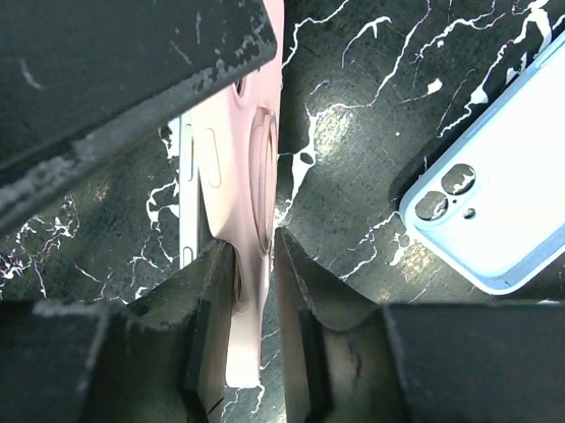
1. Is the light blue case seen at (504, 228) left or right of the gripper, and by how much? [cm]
right 12.5 cm
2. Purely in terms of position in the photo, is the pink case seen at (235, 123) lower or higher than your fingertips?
higher
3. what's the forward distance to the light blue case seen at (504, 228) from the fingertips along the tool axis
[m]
0.028 m
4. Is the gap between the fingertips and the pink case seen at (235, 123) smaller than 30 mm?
nope
